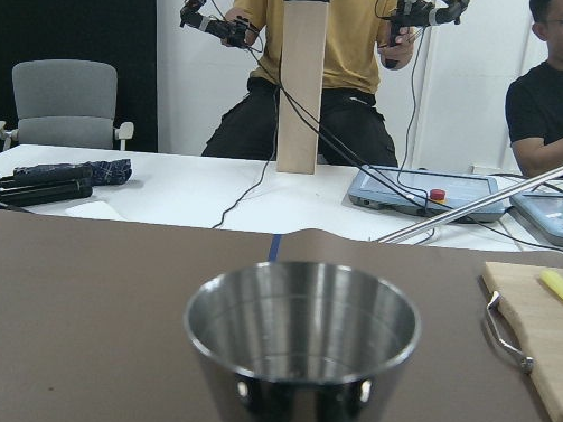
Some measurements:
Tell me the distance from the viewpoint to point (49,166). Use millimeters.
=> 1060
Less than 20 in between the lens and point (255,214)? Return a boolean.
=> false
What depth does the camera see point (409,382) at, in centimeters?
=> 42.6
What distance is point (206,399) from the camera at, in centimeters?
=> 39.3
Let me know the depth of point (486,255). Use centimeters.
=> 64.4
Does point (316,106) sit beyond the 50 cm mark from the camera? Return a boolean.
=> true
